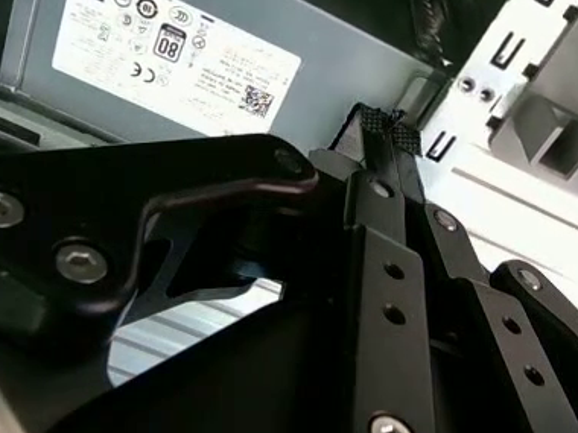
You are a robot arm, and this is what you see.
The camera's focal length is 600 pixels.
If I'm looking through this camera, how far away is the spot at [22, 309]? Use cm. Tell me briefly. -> The depth of the spot at [22, 309] is 7.0 cm.
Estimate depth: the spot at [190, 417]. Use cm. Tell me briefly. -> The camera is separated from the spot at [190, 417] by 6.7 cm.
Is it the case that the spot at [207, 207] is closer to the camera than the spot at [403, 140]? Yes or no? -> Yes.
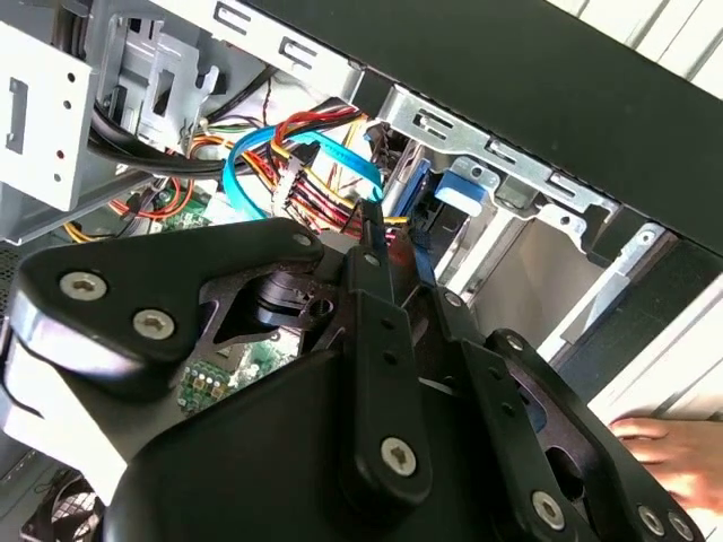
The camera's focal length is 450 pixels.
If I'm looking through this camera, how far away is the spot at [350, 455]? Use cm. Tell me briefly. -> The depth of the spot at [350, 455] is 6.2 cm.
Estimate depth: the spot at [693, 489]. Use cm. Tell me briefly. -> The camera is separated from the spot at [693, 489] by 33.9 cm.
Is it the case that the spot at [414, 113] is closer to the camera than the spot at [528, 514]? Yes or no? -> No.
